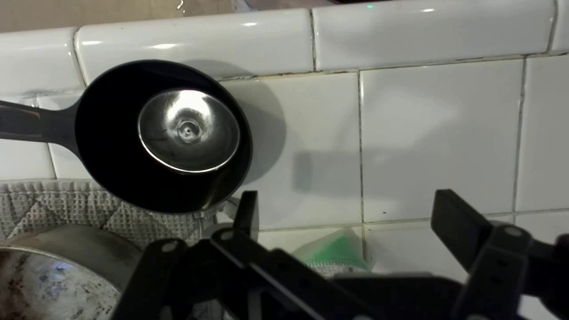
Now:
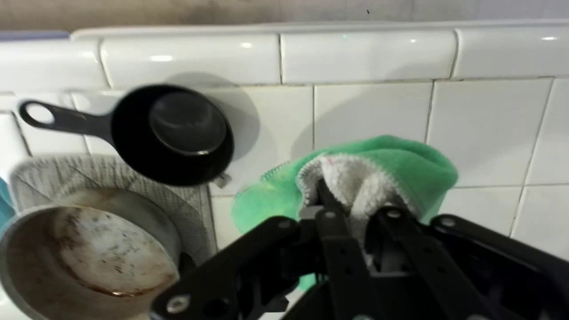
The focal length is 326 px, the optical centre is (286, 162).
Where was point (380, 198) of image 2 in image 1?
moved
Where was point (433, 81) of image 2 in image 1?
[524, 57]
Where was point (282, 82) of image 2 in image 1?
[315, 69]
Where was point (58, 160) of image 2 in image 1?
[11, 186]
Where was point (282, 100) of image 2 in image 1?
[316, 93]
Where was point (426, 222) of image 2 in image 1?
on the gripper
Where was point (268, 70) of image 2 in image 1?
[297, 53]
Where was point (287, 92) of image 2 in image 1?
[323, 81]
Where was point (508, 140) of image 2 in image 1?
out of view
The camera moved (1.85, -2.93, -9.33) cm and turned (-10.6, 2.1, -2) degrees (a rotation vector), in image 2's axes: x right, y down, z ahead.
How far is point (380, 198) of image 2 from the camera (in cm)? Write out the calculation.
Match in image 1: it moved, so can't triangulate
Depth by eye: about 14.2 cm
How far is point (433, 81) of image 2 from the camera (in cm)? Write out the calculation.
Match in image 1: (524, 57)
Lens distortion: small
Without the rotation = (524, 57) rotated by (10.6, -2.1, 2) degrees = (528, -2)
Parallax in x = 528 - 433 = 95 px
Pixels from centre = 528 - 286 = 242 px
Depth = (focal length * move right - pixels from centre * move ahead) / parallax = (326 * 1.85 - 242 * (-9.33)) / 95 = (603.1 - (-2257.86)) / 95 = 2860.96 / 95 = 30.1 cm
